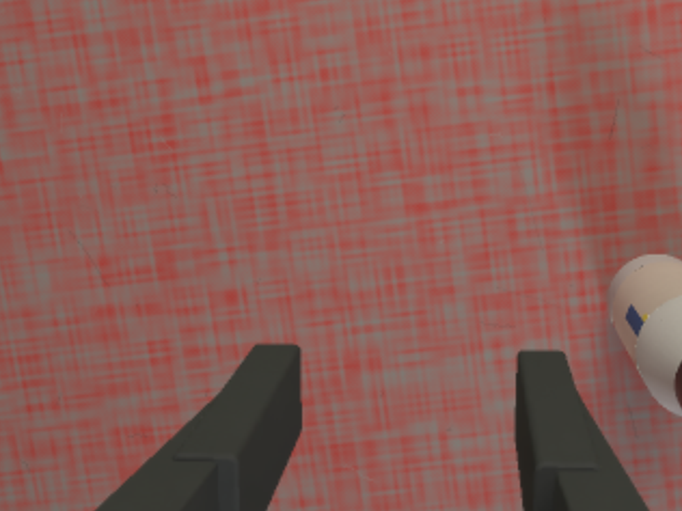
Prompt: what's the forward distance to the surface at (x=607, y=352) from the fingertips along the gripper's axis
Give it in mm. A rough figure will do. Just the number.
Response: 209

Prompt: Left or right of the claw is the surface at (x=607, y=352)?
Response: right

